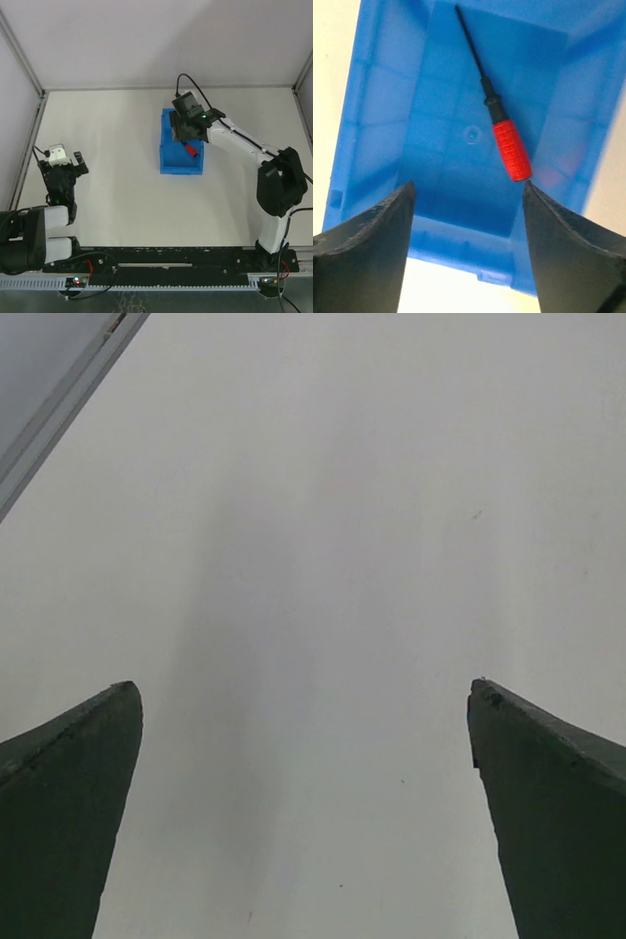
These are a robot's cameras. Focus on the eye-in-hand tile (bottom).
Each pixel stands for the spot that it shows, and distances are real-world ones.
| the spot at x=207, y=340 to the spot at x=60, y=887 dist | 0.38 meters |
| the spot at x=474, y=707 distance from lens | 0.14 meters |
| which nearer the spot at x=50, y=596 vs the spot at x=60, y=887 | The spot at x=60, y=887 |
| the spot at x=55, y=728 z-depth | 0.11 meters |
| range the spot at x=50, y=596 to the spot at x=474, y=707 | 0.21 meters |
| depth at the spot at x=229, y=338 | 0.38 meters |
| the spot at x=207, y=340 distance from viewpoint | 0.38 meters |
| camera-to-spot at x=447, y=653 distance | 0.25 meters |
